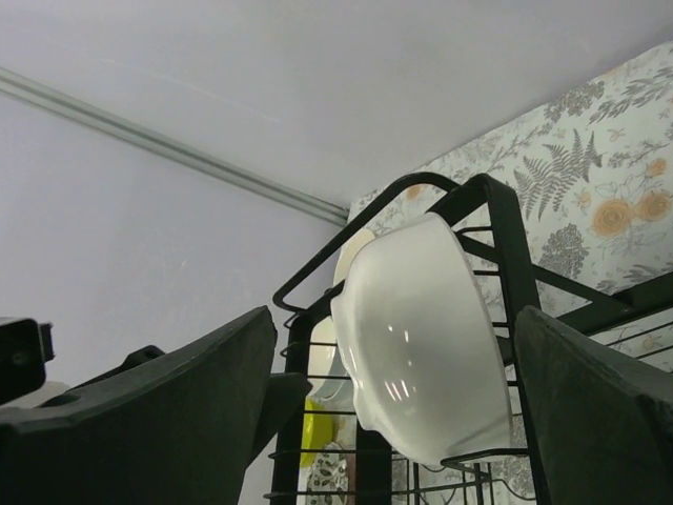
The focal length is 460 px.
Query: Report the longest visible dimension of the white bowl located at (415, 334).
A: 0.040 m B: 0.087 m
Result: B
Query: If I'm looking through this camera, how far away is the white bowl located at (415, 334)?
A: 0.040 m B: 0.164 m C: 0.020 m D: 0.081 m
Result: B
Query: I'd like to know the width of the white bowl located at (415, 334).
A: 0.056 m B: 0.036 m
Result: A
